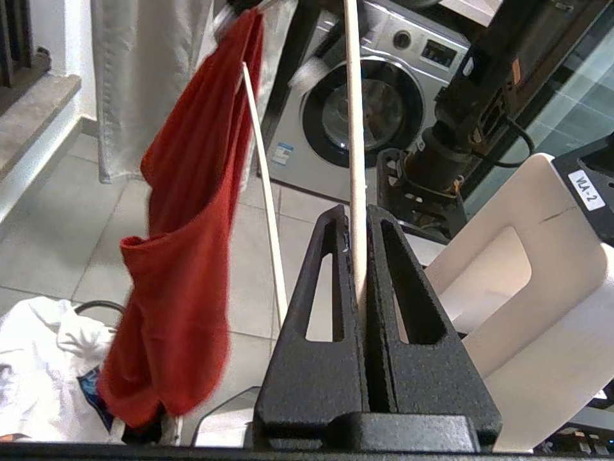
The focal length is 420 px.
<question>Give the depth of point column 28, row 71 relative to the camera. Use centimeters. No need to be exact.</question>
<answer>131 cm</answer>
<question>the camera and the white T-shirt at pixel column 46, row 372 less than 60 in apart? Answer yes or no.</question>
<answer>Yes</answer>
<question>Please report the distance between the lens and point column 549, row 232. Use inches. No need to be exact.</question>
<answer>12 in</answer>
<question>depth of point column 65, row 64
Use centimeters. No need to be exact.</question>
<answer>139 cm</answer>
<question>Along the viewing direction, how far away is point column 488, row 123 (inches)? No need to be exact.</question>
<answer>22 in</answer>
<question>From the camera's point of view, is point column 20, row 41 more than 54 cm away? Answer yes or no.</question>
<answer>Yes</answer>
